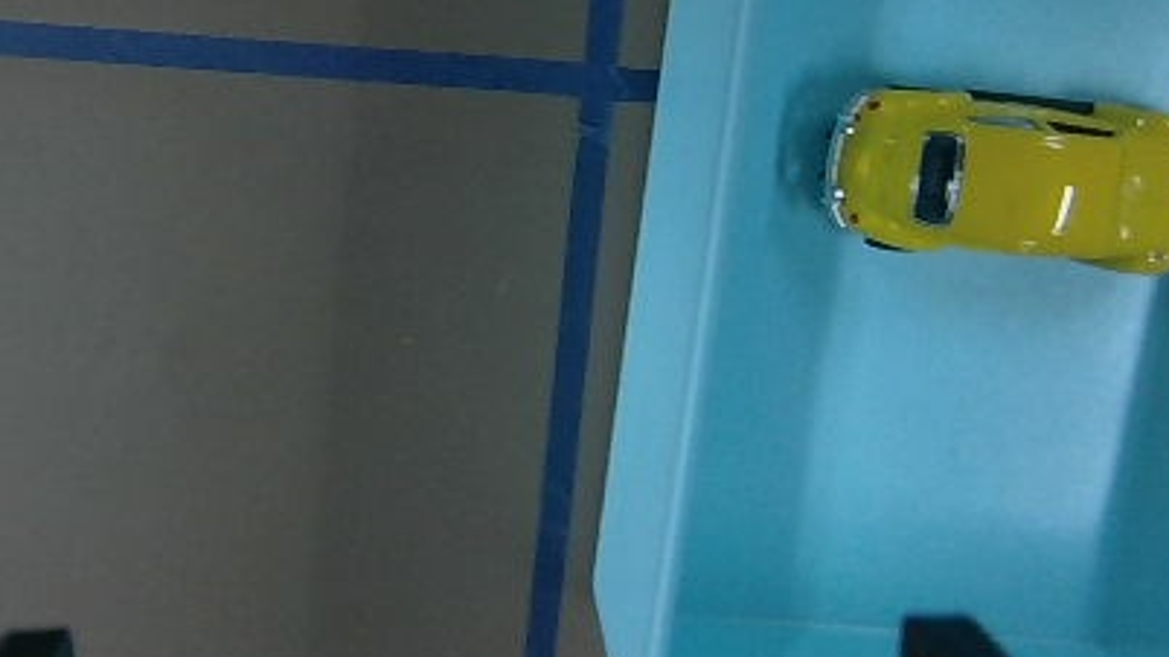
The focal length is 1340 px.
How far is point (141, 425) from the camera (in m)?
0.414
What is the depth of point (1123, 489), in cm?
42.2
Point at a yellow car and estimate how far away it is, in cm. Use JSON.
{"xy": [1022, 175], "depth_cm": 36.6}
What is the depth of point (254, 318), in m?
0.408
